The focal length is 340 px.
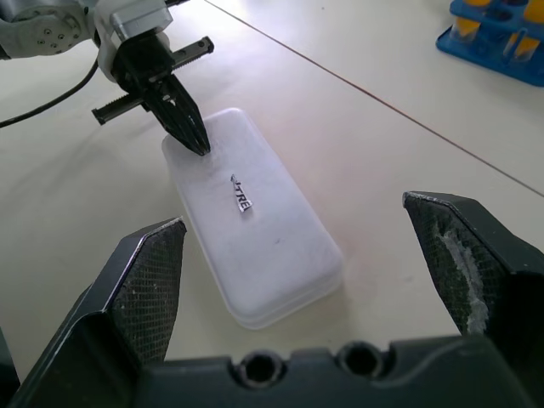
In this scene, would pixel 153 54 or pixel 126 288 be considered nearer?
pixel 126 288

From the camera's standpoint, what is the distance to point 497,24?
338mm

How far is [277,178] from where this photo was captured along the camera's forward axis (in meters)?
0.27

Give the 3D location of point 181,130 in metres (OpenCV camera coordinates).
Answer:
(-0.072, -0.062, 0.281)

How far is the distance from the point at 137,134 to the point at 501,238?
1.133 feet

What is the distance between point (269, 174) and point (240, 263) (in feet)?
0.26

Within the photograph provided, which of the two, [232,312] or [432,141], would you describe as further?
[432,141]

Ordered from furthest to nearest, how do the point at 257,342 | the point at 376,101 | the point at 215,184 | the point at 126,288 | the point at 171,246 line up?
the point at 376,101, the point at 215,184, the point at 257,342, the point at 171,246, the point at 126,288

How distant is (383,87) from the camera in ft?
1.23

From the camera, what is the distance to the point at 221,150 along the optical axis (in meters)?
0.29

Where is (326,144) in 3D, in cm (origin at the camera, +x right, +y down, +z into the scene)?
(5.8, -5.9, 32.8)

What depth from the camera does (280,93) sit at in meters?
0.38

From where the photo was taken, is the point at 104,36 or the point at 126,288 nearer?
the point at 126,288

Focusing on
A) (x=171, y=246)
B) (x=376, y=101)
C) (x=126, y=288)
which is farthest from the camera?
(x=376, y=101)

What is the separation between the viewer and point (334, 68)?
1.309 ft

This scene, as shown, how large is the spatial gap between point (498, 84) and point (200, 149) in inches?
13.46

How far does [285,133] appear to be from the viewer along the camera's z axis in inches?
13.30

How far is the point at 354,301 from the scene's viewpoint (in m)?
0.24

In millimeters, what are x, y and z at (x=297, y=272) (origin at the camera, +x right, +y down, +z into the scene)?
(21, 48, 235)

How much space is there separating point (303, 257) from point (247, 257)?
0.04 metres

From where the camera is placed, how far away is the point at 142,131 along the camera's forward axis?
0.35 meters

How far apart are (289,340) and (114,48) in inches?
10.08

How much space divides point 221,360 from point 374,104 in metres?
0.36
